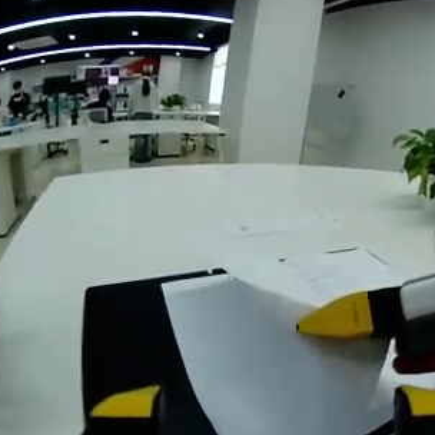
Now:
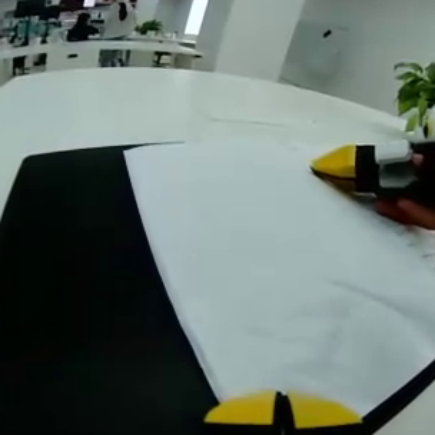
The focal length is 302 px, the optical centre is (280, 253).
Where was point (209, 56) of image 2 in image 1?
[233, 134]
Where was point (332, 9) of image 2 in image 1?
[341, 67]
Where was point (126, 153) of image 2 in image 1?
[165, 289]
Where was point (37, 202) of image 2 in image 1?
[106, 333]
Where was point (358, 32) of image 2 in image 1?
[369, 88]
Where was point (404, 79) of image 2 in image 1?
[407, 147]
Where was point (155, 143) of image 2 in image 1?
[184, 273]
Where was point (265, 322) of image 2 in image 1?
[254, 415]
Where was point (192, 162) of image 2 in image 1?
[213, 293]
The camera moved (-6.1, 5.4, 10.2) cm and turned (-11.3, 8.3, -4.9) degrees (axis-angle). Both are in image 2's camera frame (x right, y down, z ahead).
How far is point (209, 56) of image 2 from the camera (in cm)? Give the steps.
Match in image 1: (233, 134)
Lens distortion: too large to triangulate
Estimated depth ≈ 233.5 cm
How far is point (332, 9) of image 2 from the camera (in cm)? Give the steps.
Match in image 1: (341, 67)
Lens distortion: too large to triangulate
Estimated depth ≈ 255.3 cm
